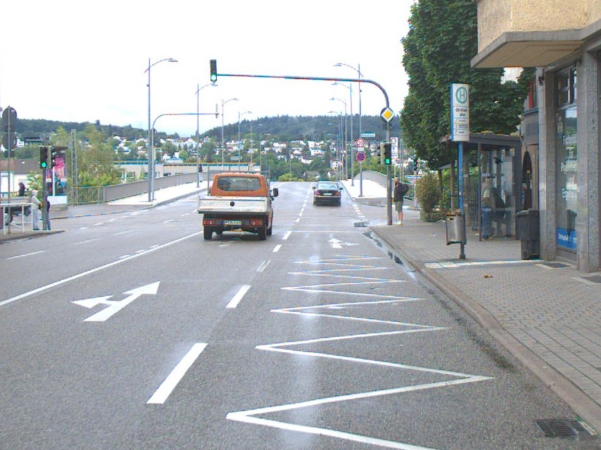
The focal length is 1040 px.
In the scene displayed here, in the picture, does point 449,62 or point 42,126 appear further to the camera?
point 42,126

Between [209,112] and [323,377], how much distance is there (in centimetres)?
5960

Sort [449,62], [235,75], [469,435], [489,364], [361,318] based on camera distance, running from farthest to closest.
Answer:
1. [235,75]
2. [449,62]
3. [361,318]
4. [489,364]
5. [469,435]

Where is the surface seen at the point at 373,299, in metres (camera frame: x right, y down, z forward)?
(1.02, 0.99, 14.49)

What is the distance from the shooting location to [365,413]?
7252 mm

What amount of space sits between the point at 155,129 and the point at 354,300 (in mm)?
54389

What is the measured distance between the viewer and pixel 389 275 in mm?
18759

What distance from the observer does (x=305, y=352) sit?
9.90 metres

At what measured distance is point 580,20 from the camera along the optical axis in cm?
1637

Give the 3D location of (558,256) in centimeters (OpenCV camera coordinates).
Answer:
(489, 58, 1946)

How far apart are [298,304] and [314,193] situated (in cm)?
4899

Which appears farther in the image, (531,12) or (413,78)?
(413,78)

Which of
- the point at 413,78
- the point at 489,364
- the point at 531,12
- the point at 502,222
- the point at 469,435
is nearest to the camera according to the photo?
the point at 469,435

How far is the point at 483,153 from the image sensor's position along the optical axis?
3315cm

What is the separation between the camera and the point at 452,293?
14.9m

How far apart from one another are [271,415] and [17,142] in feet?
102

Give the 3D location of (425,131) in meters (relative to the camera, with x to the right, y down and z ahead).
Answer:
(4.96, -3.57, 40.96)

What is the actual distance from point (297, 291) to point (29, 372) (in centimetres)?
707

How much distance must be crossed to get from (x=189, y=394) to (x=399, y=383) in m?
1.70

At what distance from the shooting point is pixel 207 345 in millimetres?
10206

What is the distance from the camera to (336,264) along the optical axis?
2138cm

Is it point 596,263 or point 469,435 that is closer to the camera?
point 469,435

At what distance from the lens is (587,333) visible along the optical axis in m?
10.5
